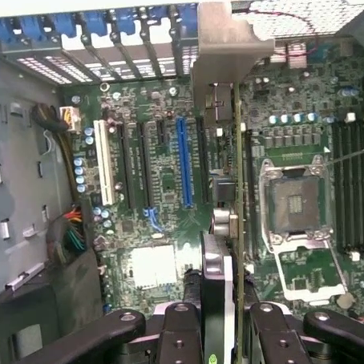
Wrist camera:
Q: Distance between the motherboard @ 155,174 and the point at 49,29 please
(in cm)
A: 16.4 cm
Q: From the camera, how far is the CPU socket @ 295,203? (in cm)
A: 33.3 cm
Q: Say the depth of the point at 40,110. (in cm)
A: 27.3 cm
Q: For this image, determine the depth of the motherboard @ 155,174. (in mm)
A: 336 mm
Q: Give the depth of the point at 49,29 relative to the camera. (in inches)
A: 8.6 in
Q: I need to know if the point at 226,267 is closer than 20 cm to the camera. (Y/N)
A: Y
